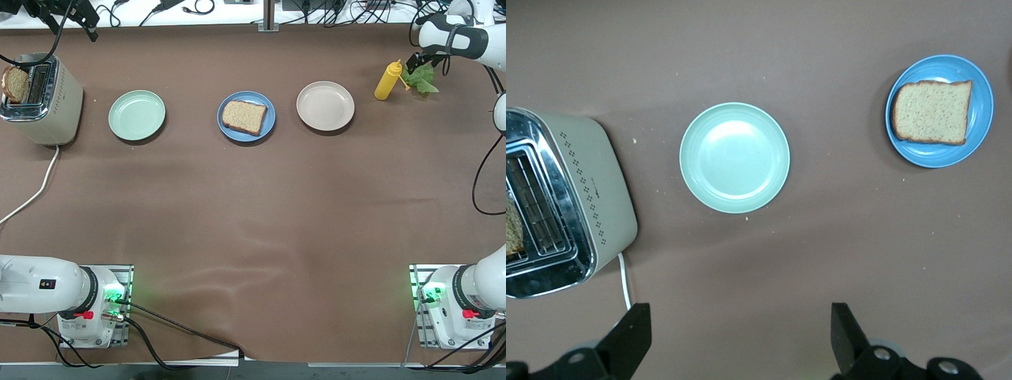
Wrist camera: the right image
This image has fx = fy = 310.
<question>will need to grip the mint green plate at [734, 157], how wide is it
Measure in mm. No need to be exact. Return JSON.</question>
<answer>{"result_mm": 200}</answer>
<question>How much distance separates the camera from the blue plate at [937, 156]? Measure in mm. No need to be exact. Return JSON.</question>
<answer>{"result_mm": 569}</answer>
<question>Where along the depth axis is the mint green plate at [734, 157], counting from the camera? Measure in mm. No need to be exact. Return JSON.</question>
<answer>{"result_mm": 567}</answer>
